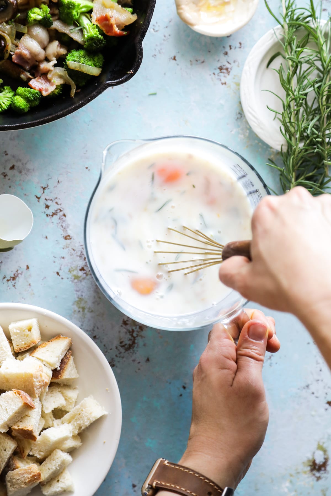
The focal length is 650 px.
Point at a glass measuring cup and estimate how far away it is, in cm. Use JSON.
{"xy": [154, 146], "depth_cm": 56.7}
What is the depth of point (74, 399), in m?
0.58
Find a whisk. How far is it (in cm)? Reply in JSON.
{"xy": [206, 250], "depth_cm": 57.5}
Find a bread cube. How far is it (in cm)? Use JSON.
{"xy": [83, 414], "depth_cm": 56.1}
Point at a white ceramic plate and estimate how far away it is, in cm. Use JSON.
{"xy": [259, 87], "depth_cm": 61.4}
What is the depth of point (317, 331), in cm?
38.4
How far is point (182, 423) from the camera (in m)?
0.61
